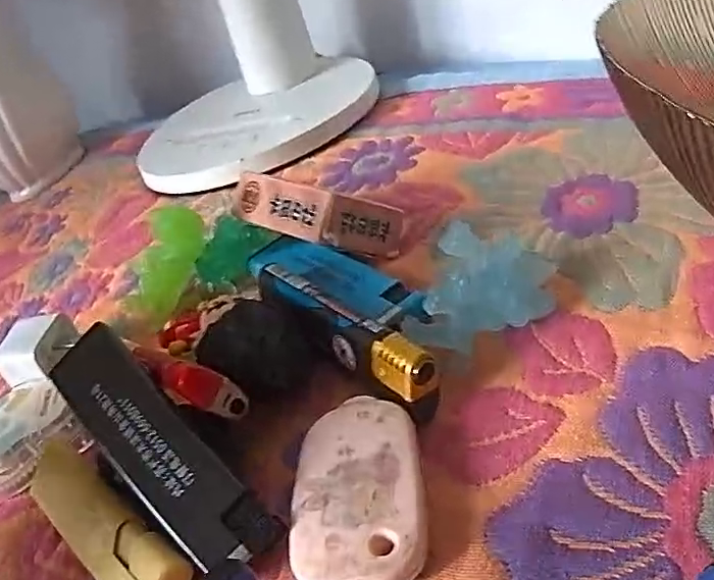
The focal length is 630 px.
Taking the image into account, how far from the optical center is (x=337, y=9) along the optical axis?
438mm

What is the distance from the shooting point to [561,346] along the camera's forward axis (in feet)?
0.589

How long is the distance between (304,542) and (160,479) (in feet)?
0.137

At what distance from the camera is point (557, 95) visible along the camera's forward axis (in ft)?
1.034

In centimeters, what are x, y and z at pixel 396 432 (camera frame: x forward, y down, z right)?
(15.8, 3.6, 1.0)

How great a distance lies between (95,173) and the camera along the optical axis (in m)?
0.421

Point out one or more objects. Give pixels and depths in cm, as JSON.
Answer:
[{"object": "pink oval case", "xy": [359, 496], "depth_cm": 14.5}, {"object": "blue toy", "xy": [334, 298], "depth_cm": 19.8}]

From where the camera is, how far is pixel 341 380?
7.67 inches

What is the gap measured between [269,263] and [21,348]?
0.351ft

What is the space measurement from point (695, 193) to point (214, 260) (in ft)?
0.576

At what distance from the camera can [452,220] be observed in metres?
0.249

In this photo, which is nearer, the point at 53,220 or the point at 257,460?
the point at 257,460

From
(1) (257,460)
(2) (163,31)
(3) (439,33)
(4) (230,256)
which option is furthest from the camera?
(2) (163,31)

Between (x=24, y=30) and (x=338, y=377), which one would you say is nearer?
(x=338, y=377)

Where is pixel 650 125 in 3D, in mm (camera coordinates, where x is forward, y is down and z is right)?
(160, -49, 80)

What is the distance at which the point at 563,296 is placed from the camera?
7.74 inches

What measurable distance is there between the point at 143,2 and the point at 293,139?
27.9cm

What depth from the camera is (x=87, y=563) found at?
15.5 centimetres
